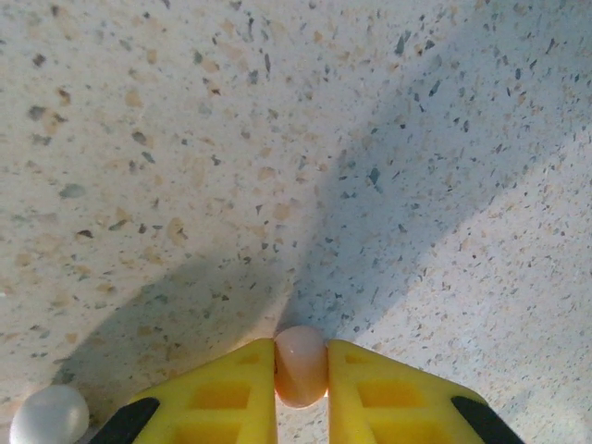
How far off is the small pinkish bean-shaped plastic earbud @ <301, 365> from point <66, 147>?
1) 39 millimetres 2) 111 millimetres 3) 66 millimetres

3)

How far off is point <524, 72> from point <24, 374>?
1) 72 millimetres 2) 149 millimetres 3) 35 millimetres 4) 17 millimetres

2)

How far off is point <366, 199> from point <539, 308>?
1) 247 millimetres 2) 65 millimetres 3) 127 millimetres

3)

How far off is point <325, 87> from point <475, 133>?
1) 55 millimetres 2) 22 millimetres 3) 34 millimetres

1)

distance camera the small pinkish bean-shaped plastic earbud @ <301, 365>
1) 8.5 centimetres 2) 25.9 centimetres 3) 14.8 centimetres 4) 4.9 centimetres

1)

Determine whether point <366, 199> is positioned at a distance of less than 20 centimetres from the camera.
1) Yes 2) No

1)

